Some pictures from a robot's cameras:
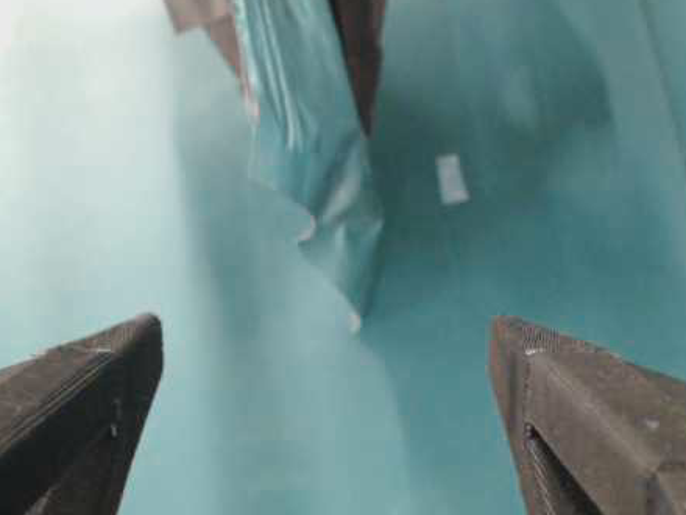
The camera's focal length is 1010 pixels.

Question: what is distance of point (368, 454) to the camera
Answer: 35.0 cm

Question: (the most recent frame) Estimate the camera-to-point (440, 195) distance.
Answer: 38.0 cm

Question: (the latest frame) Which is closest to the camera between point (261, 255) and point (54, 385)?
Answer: point (54, 385)

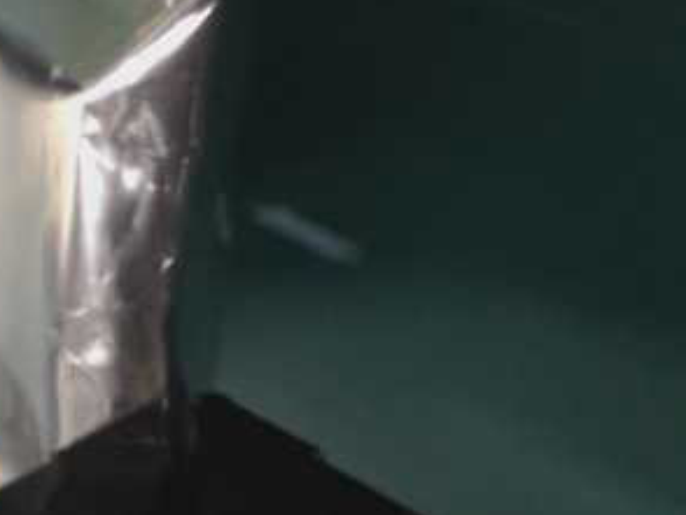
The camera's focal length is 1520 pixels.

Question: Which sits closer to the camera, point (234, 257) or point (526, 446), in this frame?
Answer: point (526, 446)

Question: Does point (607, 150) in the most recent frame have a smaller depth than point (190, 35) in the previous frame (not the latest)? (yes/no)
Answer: yes

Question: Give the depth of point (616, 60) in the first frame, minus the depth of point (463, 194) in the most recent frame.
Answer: 18.5 cm

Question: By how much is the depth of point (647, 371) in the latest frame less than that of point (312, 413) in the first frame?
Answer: 16.2 cm

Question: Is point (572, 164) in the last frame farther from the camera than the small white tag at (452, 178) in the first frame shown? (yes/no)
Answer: no

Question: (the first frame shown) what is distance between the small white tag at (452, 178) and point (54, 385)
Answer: 27.9 cm

